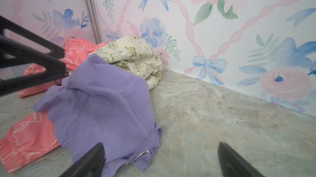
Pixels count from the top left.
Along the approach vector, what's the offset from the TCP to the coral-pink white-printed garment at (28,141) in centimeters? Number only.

13.1

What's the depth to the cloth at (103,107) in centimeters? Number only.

28.5

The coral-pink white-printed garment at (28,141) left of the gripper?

Yes.

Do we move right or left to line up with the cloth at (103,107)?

left

